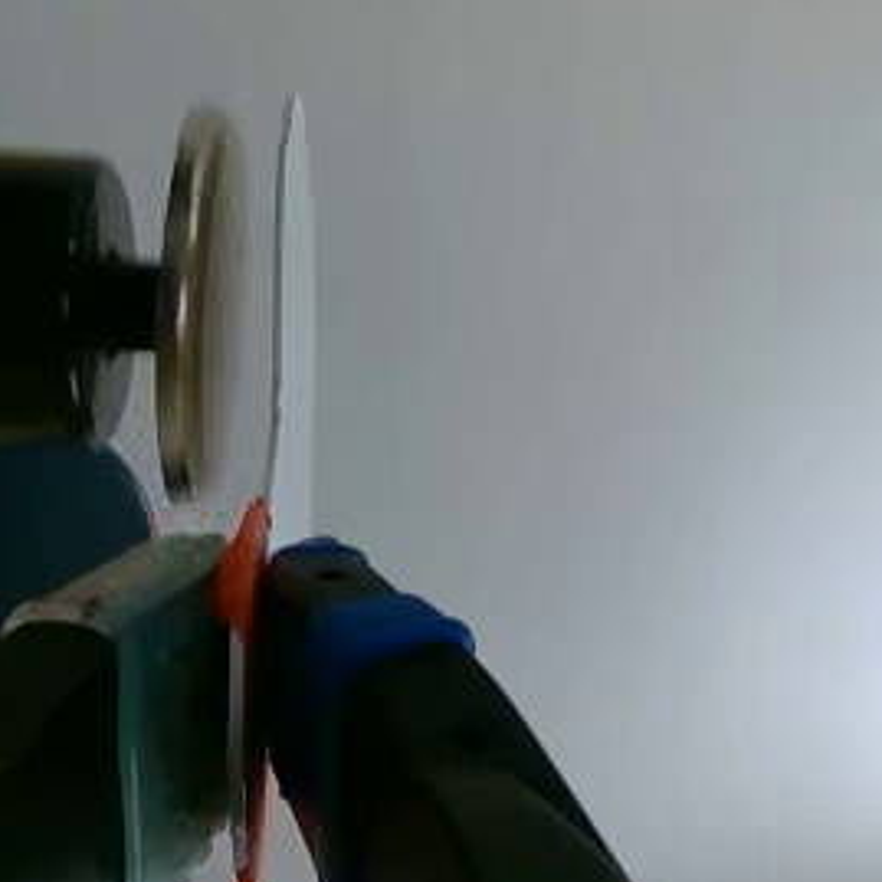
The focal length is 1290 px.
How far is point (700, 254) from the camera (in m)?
1.247
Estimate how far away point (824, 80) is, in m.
1.096
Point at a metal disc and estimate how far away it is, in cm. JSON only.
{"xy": [208, 188], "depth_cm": 13.7}
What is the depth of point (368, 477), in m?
1.515
